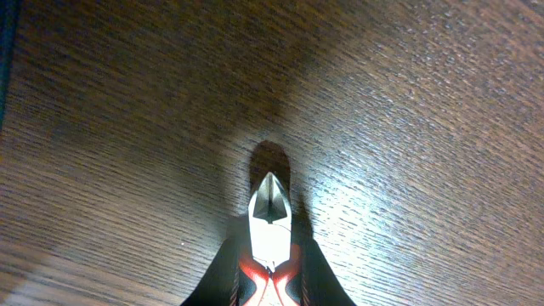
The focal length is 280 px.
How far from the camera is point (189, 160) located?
0.08 metres

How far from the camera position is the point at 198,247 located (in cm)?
9.8

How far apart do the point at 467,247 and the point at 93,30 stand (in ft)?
0.45

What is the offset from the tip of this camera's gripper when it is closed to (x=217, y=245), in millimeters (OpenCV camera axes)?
(-18, -2, 2)

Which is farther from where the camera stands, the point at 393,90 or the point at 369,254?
the point at 369,254

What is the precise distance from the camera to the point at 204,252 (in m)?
0.10

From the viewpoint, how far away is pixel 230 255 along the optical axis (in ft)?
0.26

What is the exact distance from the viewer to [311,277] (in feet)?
0.23

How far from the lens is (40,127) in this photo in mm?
76

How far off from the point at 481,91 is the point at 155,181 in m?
0.10

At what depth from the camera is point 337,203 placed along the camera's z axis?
0.296 ft

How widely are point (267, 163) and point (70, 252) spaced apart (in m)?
0.08

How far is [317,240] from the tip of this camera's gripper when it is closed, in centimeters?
1.8

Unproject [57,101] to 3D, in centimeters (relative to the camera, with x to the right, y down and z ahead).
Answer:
(-5.7, -1.4, 7.3)

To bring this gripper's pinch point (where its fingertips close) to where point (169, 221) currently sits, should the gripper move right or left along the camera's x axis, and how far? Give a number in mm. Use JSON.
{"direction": "left", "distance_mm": 33}

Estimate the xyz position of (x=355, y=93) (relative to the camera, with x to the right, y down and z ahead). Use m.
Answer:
(0.023, -0.016, 0.074)

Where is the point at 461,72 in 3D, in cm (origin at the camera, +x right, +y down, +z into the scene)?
(5.1, -2.1, 7.2)

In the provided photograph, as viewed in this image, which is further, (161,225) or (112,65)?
(161,225)

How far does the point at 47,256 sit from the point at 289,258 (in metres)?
0.09

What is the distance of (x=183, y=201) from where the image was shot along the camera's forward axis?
0.09 meters

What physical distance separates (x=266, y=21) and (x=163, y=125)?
39mm

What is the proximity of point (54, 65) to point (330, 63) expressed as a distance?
0.07 metres

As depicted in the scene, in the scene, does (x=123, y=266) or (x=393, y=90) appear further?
(x=123, y=266)

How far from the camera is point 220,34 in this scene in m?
0.07
